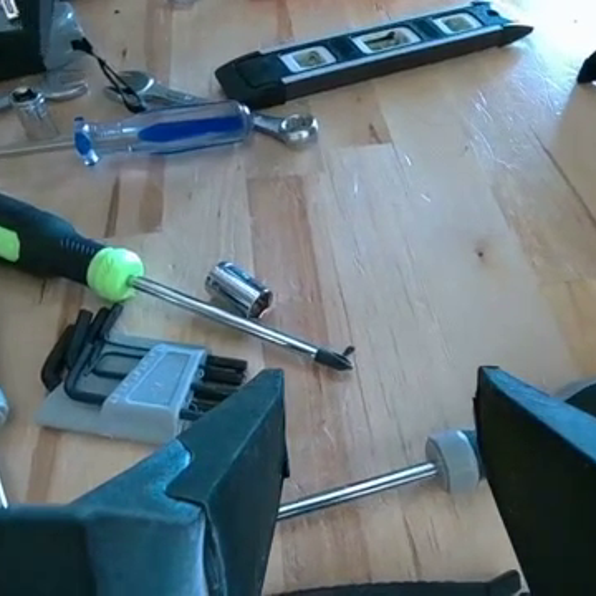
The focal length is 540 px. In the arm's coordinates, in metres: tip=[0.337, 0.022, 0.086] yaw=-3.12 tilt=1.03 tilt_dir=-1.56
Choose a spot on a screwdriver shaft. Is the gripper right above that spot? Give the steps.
Screwdriver shaft: pixel (350, 487)
Where the gripper would land: (361, 525)
Offset right in the picture ≈ -0.004 m
Offset up in the picture ≈ 0.011 m
Picture right, in the arm's axes = (cos(yaw), sin(yaw)) = (cos(-3.12), sin(-3.12)) = (-1.000, -0.022)
Picture up, in the arm's axes = (-sin(yaw), cos(yaw)) = (0.022, -1.000)
Move = offset right × picture right + offset up × picture up = -0.004 × (-1.000, -0.022) + 0.011 × (0.022, -1.000) = (0.004, -0.011) m
New position = tip + move = (0.337, 0.022) + (0.004, -0.011) = (0.341, 0.011) m
Length of the move = √(0.004² + (-0.011)²) = 0.012 m
Lined up (within 0.02 m)? 0.012 < 0.02, so yes
